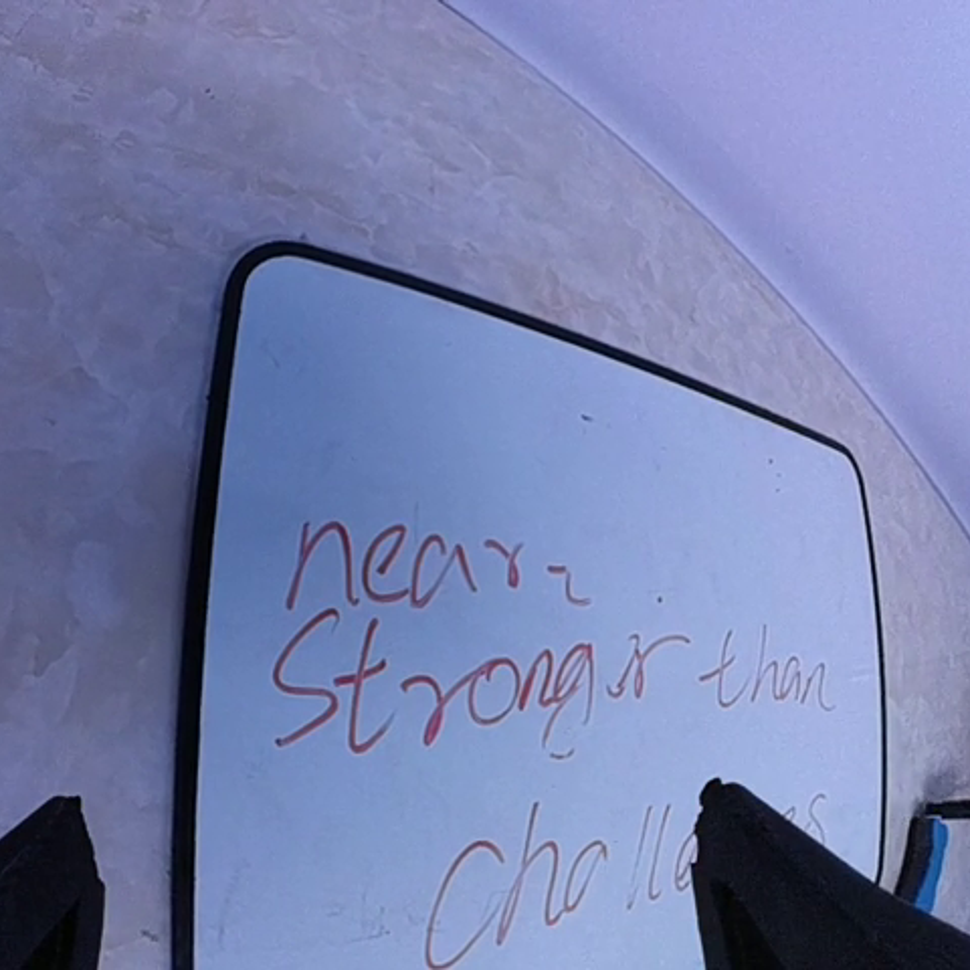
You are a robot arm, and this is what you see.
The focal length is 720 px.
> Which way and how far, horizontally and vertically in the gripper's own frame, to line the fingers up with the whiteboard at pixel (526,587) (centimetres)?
right: 5.2 and down: 6.1
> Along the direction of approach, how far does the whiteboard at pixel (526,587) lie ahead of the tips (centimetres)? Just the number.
15.4
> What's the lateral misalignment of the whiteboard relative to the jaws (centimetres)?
right: 5.2
